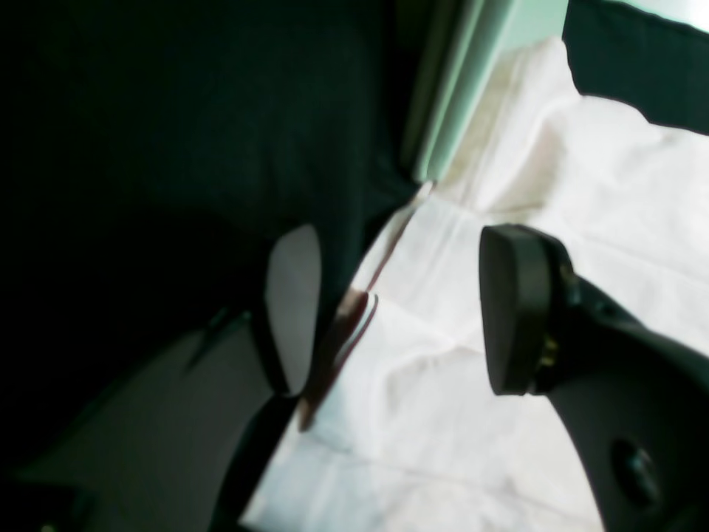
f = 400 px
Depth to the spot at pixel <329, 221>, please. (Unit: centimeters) 20.0
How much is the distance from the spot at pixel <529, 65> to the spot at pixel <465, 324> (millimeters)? 181
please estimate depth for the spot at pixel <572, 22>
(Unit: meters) 0.297
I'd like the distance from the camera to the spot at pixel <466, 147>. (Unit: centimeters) 22.8
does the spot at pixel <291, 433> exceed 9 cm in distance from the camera yes
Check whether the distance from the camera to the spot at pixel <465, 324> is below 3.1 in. no
